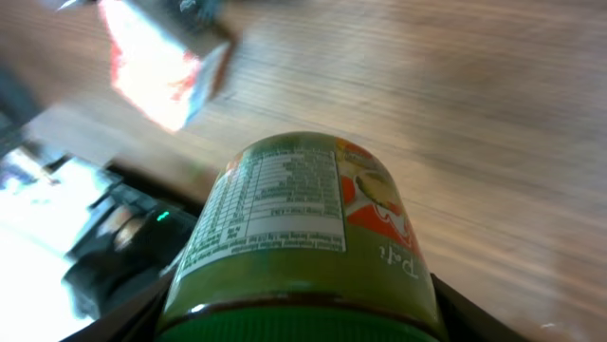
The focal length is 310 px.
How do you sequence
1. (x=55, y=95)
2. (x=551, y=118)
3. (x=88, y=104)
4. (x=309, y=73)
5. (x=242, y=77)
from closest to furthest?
(x=551, y=118)
(x=309, y=73)
(x=242, y=77)
(x=88, y=104)
(x=55, y=95)

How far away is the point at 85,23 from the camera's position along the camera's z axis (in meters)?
0.217

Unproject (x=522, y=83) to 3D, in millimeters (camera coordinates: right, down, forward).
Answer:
(82, -32, 113)

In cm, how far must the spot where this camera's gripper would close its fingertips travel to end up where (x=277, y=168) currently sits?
3.8

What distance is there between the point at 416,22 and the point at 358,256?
9.5cm

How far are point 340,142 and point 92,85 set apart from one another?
0.988ft

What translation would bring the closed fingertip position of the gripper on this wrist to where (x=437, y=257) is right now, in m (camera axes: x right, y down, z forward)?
(0.105, 0.032, 0.138)

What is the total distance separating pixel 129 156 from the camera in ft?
1.328

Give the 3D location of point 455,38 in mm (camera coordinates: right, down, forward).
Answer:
(57, -48, 112)

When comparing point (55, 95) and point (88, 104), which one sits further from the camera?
point (55, 95)

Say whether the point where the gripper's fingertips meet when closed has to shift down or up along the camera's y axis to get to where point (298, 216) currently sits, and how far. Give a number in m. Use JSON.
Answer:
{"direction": "up", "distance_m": 0.025}

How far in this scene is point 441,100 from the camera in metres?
0.133

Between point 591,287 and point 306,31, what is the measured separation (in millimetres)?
215

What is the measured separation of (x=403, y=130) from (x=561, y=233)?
98mm

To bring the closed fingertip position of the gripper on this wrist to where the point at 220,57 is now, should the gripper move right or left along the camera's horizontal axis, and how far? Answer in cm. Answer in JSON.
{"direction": "left", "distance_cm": 4.3}

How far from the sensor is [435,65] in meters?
0.123

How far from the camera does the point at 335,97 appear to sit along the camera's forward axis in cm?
16.1

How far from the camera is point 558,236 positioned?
160 millimetres

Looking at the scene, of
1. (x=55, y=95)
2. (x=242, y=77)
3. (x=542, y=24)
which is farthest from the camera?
(x=55, y=95)

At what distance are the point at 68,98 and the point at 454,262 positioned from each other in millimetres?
426

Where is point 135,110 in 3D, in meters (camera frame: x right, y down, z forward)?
(-0.156, -0.056, 0.289)

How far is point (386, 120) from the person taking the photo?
0.156 metres

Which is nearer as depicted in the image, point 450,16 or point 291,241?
point 291,241

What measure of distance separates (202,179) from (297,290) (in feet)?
1.008

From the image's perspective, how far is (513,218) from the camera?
165 millimetres

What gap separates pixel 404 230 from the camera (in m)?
0.077

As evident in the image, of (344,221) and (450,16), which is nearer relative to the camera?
(344,221)
